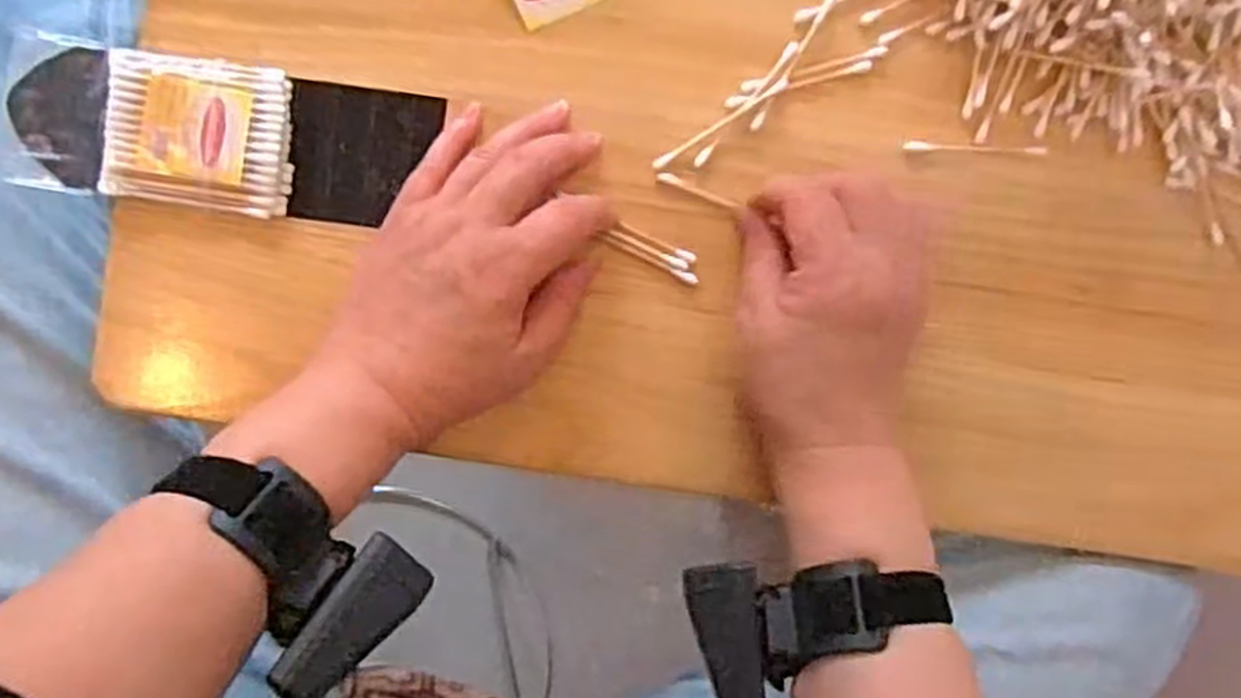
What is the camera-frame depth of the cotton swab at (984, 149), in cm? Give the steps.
Opposite edges: (901, 148), (1048, 149)
True size parallel to the image plane ≈ 7.1 cm
Apparent size = √((1048 − 901)² + (149 − 148)²) = 147 px
Focal length ≈ 990 px
Distance = focal length × true size ÷ apparent size = 990 × 7.1 ÷ 147 = 47.8 cm
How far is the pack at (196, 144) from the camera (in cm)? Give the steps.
Opposite edges: (102, 131), (291, 131)
True size parallel to the image plane ≈ 8.3 cm
Apparent size = 291 − 102 = 189 px
Distance = focal length × true size ÷ apparent size = 990 × 8.3 ÷ 189 = 43.5 cm
